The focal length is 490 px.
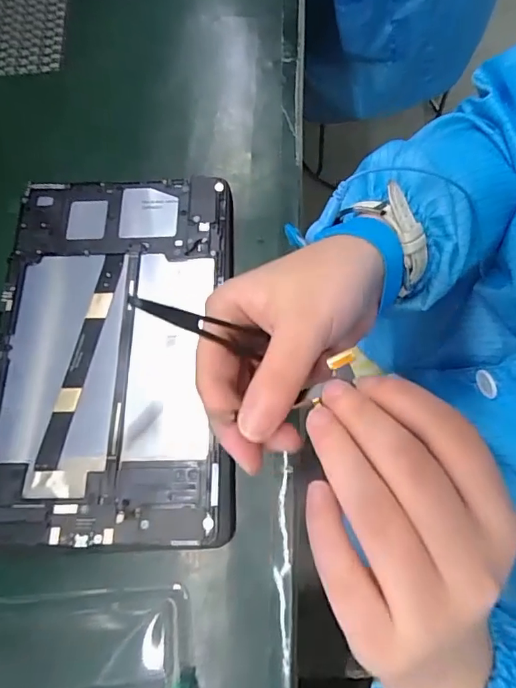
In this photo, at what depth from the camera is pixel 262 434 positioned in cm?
19.3

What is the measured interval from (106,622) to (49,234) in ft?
0.812

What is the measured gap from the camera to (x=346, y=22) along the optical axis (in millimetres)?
622

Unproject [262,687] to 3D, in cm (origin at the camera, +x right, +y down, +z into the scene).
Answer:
(0.4, 18.1, 29.2)

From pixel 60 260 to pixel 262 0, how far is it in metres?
0.296

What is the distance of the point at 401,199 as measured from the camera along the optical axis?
23.5 cm

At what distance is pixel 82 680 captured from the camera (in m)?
0.299

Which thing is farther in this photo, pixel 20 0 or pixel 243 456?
pixel 20 0

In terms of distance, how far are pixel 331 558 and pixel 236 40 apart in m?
0.414

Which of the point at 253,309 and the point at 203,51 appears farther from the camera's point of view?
the point at 203,51

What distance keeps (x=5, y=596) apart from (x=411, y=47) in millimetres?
793

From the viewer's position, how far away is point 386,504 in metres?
0.165

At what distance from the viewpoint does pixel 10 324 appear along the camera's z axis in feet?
1.107

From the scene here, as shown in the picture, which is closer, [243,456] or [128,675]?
[243,456]

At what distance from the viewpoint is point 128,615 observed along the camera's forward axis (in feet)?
0.993

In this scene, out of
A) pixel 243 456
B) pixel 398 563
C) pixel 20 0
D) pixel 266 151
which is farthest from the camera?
pixel 20 0

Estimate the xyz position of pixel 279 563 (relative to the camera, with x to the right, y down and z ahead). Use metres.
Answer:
(0.014, 0.124, 0.305)

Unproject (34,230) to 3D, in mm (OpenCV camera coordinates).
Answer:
(-160, -85, 352)

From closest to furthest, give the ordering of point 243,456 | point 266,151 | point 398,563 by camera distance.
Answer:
1. point 398,563
2. point 243,456
3. point 266,151

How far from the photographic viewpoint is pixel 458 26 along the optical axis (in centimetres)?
66.0

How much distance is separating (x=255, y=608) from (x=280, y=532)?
42mm

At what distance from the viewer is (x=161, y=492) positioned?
11.88 inches

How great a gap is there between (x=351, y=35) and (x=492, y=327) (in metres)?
0.516
